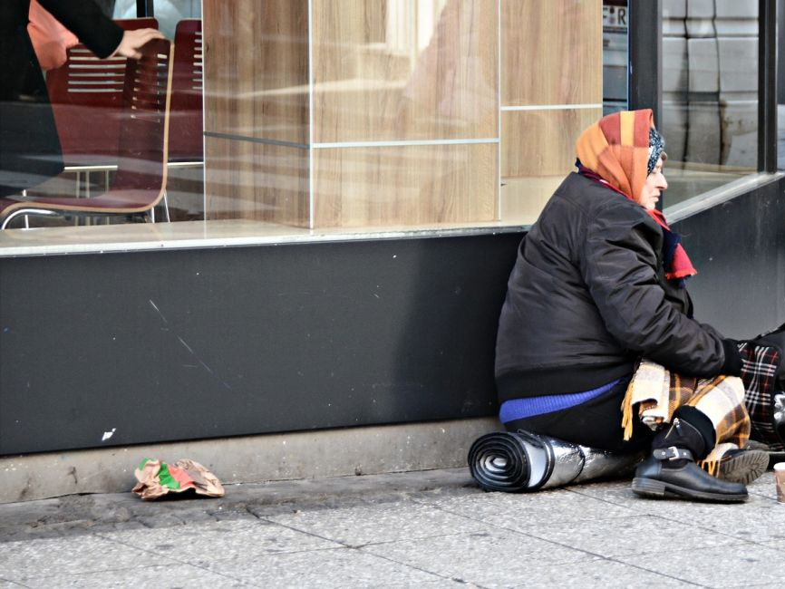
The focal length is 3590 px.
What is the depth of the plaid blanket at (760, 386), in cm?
1099.2
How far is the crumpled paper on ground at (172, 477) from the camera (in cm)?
1024.2
